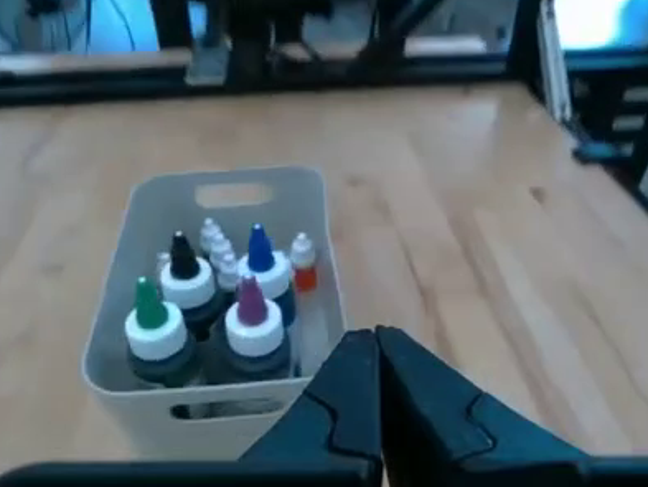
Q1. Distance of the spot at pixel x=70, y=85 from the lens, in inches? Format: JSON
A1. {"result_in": 27}

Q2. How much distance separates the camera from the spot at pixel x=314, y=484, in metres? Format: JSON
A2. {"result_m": 0.04}

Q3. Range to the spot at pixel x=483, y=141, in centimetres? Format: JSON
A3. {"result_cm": 60}

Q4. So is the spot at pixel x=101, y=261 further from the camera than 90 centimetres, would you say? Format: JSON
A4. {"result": false}

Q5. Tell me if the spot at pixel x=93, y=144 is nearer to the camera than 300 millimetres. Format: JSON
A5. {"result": false}

